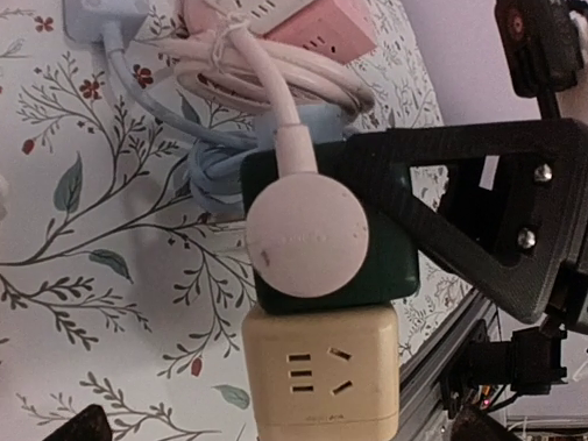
Assuming the pale pink plug seen at x=334, y=27 and the beige cube adapter seen at x=324, y=369 were identical in real size, which would cover more pixels, the beige cube adapter seen at x=324, y=369 or the pale pink plug seen at x=334, y=27?
The beige cube adapter
If both were the same real size, which would look bigger in the photo: the dark green socket cube seen at x=385, y=277 or the pale pink plug seen at x=334, y=27?
The dark green socket cube
Calling sorted(objects, key=lambda o: o.y) on pixel coordinates with y pointing down, which is last, the pale pink plug seen at x=334, y=27 or the beige cube adapter seen at x=324, y=369?
The beige cube adapter
Sorting by position in the frame with the lowest in the image listed first, which of the beige cube adapter seen at x=324, y=369 or the dark green socket cube seen at x=385, y=277 comes first?
The beige cube adapter
